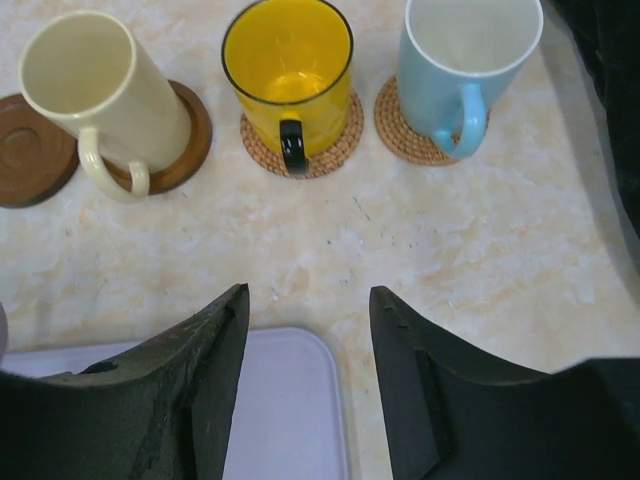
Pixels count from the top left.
(1) What is the projected distance from the fingertips to the dark wooden coaster at column 38, row 155 along the approach direction?
Solution: About 20.1 centimetres along the axis.
(2) How far do I need to slide sideways to line up with the orange-yellow cup at column 287, row 49?
Solution: 2.1 centimetres to the left, roughly.
(3) is the dark wooden coaster at column 38, row 155 on the gripper's right side
Solution: Nope
(4) How far must I push the gripper forward so the fingertips line up with the orange-yellow cup at column 287, row 49?
Solution: Close to 23.5 centimetres.
